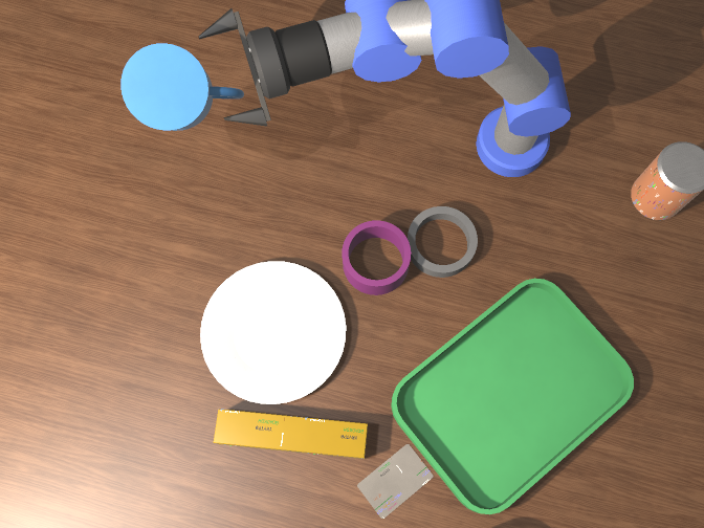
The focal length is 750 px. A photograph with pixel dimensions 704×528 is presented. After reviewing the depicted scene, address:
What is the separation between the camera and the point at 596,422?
959mm

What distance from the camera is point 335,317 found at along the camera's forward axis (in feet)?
3.33

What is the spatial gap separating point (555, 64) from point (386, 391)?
0.47m

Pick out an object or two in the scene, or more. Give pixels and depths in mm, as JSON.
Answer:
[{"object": "can", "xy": [672, 180], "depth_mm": 965}, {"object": "box", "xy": [290, 434], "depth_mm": 952}, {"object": "mug", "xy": [170, 88], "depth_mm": 784}]

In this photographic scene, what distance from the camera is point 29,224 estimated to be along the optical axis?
1.08 meters

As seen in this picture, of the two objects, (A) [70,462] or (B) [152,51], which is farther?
(A) [70,462]

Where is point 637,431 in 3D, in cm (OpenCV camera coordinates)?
(37.8, 22.1, 98.1)

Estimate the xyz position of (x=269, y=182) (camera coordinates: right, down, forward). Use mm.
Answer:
(-120, -118, 1091)

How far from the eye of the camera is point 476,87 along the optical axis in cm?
113.1

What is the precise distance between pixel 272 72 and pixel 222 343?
0.38 m

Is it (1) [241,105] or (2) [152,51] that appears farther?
(1) [241,105]

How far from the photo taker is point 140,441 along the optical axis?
98.8 centimetres

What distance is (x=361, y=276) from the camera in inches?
41.28

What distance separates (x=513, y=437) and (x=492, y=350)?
0.12m

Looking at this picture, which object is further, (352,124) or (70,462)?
(352,124)

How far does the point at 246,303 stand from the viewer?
1.03 metres

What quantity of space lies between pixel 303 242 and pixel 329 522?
37.8 centimetres

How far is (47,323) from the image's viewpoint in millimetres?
1036
